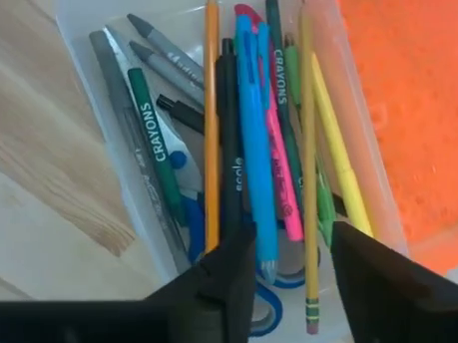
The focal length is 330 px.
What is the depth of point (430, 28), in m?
0.228
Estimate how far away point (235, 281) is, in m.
0.066
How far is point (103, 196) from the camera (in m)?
0.182
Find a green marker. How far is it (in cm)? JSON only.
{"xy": [158, 149], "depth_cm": 17.2}
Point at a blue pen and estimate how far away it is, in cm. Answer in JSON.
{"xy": [257, 153], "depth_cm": 17.7}
